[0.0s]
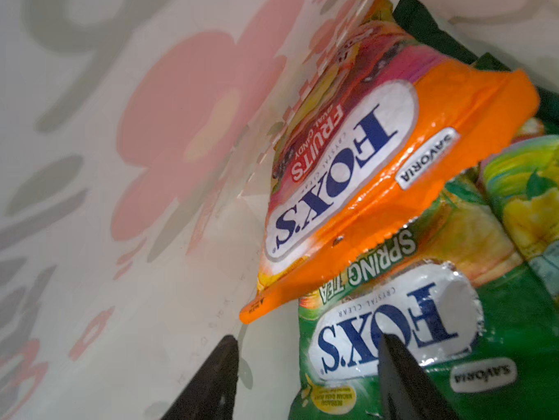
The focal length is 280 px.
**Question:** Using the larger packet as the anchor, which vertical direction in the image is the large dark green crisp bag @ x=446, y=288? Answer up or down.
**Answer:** down

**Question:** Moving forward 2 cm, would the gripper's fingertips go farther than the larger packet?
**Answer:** No.

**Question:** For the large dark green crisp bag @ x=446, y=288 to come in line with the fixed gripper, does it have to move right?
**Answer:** No.

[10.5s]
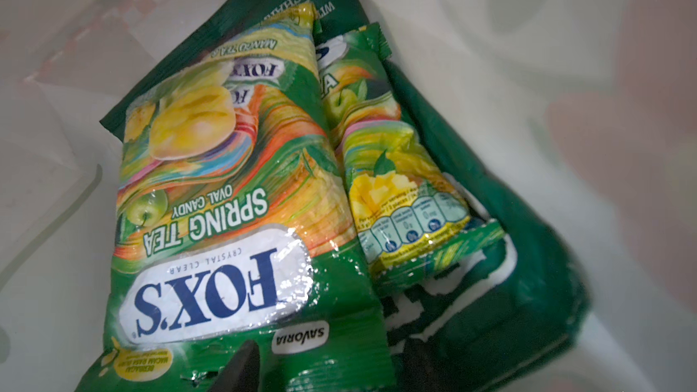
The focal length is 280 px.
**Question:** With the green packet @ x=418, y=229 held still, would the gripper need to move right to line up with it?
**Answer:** Yes.

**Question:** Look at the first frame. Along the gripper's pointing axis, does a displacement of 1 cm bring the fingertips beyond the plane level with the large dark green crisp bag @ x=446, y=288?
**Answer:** No.

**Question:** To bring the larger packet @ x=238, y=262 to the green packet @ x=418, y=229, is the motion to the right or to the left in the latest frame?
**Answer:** right

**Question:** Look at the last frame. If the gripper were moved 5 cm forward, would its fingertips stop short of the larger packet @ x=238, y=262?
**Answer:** No.

